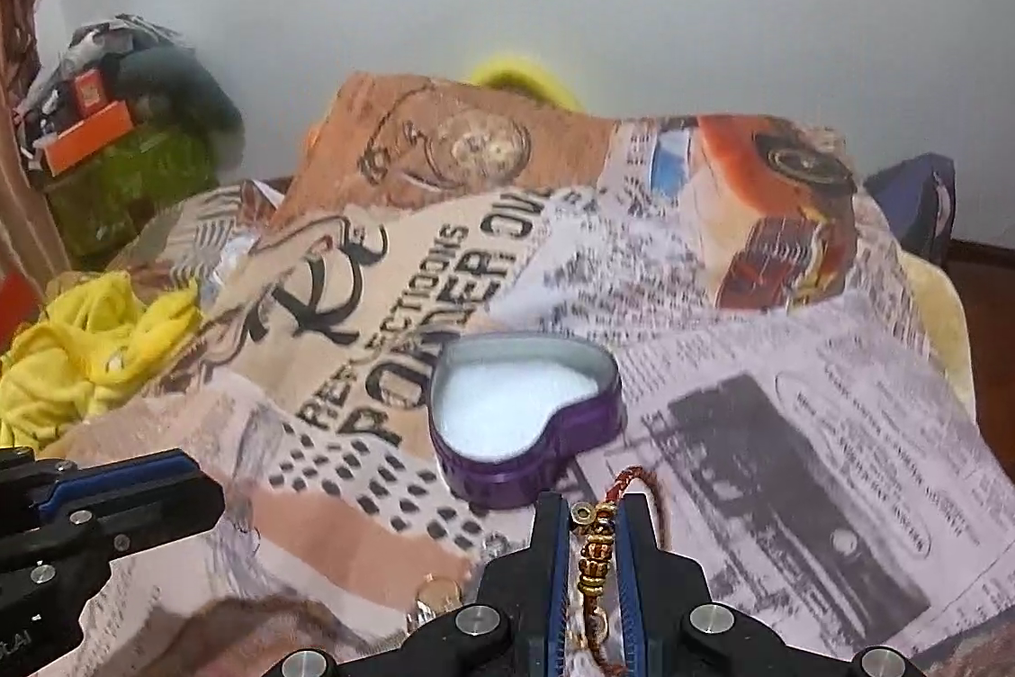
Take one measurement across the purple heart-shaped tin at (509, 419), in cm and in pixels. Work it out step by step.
True size ≈ 9.7 cm
Edges: (429, 428), (625, 407)
Apparent size = √((625 - 429)² + (428 - 407)²) = 197 px
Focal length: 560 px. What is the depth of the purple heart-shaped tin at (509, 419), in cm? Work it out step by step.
Distance = focal length · true size / apparent size = 560 · 9.7 / 197 = 27.6 cm
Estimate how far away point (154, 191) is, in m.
1.19
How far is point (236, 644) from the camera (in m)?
0.17
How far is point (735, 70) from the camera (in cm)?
124.4
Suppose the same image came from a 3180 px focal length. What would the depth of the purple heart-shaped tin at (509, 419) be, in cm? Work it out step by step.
Distance = focal length · true size / apparent size = 3180 · 9.7 / 197 = 156.6 cm
